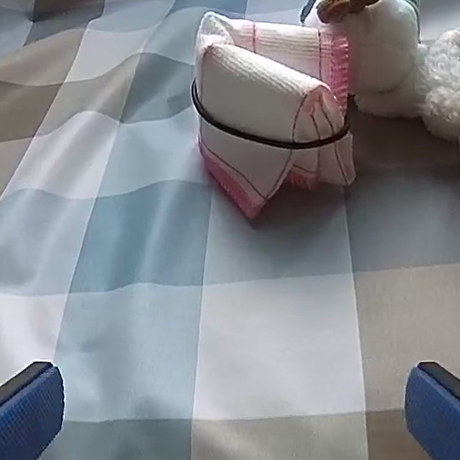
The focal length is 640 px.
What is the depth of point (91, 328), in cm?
25.5
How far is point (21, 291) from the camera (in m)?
0.27
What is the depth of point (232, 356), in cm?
23.6
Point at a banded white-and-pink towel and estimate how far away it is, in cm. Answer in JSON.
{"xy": [275, 82], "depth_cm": 24.5}
